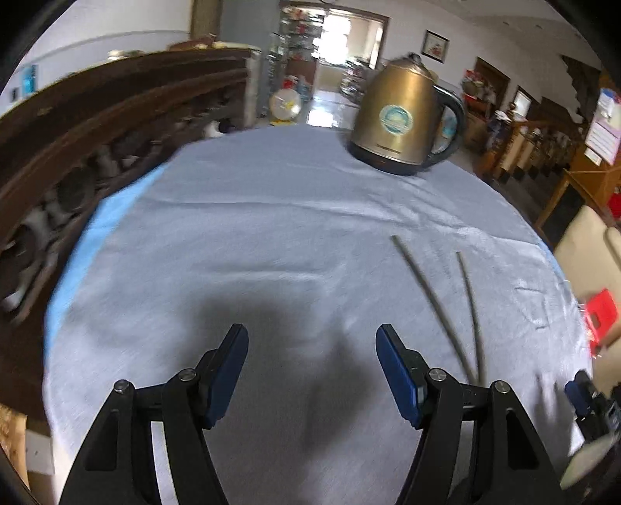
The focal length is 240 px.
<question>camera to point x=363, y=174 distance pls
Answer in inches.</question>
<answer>14.0 in</answer>
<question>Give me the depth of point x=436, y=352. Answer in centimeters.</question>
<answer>17.6 cm</answer>
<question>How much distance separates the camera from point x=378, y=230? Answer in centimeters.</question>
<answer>26.6 cm</answer>
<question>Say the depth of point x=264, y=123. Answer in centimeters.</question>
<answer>214.9 cm</answer>
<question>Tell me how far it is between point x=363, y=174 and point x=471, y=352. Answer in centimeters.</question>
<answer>29.7 cm</answer>
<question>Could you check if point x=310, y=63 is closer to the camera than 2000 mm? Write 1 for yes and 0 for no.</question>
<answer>0</answer>
